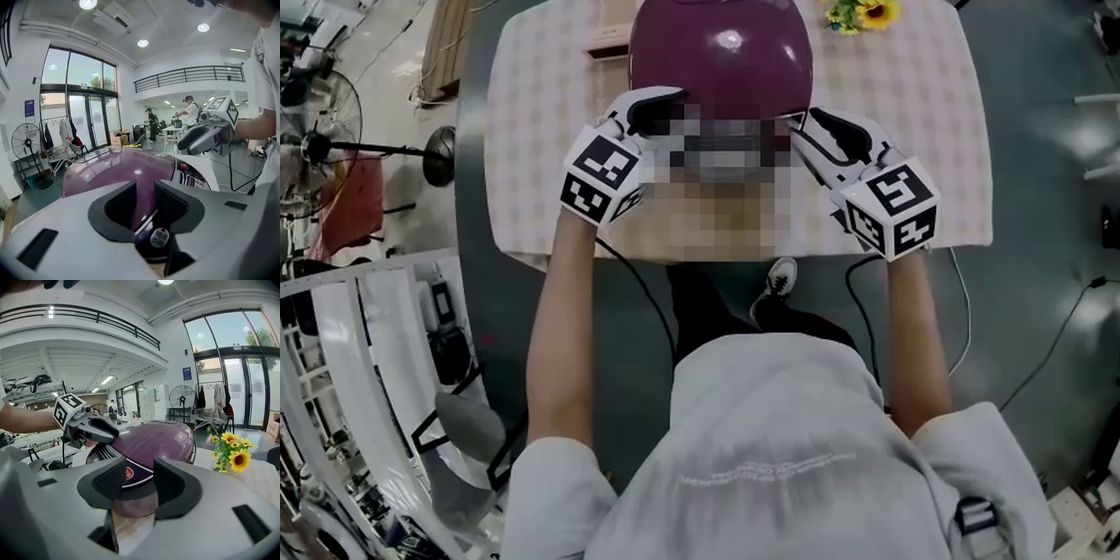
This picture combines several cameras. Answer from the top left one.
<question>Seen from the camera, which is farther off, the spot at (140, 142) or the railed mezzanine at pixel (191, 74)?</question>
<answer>For the spot at (140, 142) versus the railed mezzanine at pixel (191, 74), the deeper object is the railed mezzanine at pixel (191, 74).</answer>
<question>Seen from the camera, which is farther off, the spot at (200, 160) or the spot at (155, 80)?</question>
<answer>For the spot at (200, 160) versus the spot at (155, 80), the deeper object is the spot at (155, 80).</answer>
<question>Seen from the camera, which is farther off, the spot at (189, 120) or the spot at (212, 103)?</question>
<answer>For the spot at (189, 120) versus the spot at (212, 103), the deeper object is the spot at (189, 120).</answer>
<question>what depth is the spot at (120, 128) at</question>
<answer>The camera is separated from the spot at (120, 128) by 462 centimetres.</answer>
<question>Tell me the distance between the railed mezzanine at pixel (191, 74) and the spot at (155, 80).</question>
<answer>distance from the railed mezzanine at pixel (191, 74) to the spot at (155, 80) is roughly 193 centimetres</answer>
